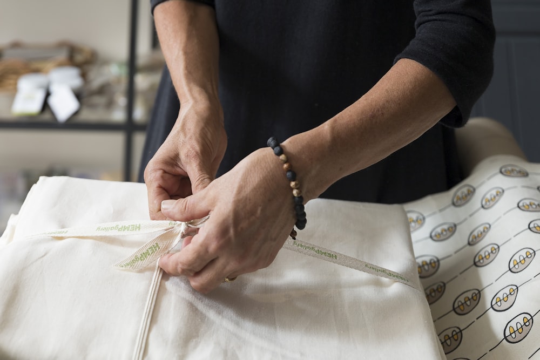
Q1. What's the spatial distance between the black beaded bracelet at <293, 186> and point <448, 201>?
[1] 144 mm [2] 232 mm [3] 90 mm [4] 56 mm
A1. 2

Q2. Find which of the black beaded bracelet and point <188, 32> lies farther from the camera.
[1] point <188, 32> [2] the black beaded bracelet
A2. 1

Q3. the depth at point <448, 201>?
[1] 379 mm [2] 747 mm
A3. 2

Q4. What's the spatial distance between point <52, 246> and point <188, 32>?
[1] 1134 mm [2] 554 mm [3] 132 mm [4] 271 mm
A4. 4

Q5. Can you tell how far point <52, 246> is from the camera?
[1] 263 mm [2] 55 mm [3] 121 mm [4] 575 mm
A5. 4

